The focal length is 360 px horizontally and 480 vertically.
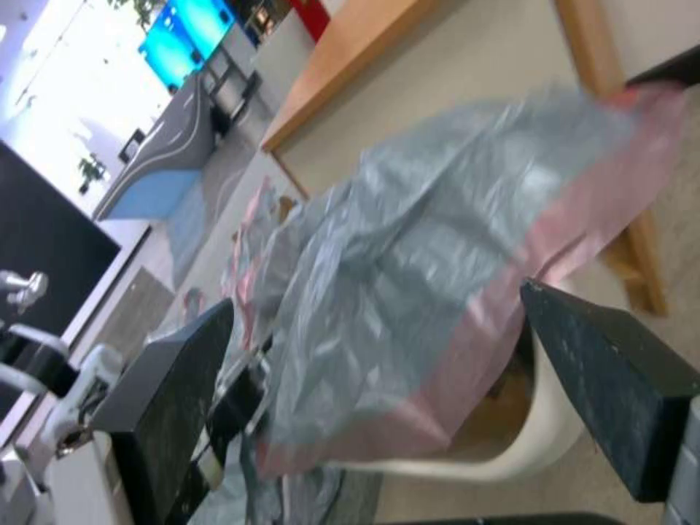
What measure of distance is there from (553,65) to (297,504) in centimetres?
64.8

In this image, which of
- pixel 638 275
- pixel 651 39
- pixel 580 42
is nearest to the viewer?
pixel 580 42

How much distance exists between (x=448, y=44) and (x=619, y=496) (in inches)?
17.70

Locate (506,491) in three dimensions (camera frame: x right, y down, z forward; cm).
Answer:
(22.5, 24.7, 50.7)

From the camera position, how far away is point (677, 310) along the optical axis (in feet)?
1.562

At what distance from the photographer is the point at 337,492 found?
701 mm

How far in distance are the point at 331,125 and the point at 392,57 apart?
4.50 inches

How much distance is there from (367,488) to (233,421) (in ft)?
1.529

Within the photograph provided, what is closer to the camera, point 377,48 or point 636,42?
point 377,48

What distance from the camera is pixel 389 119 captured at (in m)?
0.448

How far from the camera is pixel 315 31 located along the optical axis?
3.252ft

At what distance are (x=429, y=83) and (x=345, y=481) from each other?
1.884 ft

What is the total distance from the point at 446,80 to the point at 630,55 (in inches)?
20.06

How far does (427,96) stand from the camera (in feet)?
1.364

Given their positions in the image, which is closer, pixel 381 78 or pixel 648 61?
pixel 381 78

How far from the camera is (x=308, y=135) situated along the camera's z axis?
494 millimetres

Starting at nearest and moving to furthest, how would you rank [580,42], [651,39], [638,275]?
[580,42] → [638,275] → [651,39]

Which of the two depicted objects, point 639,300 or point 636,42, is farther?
point 636,42

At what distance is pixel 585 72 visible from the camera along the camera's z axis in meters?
0.357

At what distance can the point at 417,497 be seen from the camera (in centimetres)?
59.4

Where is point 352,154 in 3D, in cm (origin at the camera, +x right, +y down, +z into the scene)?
(0.3, -11.5, 49.9)

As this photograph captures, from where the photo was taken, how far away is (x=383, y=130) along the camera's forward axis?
461mm

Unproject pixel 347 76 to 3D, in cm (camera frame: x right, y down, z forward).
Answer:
(-0.4, -16.4, 41.4)
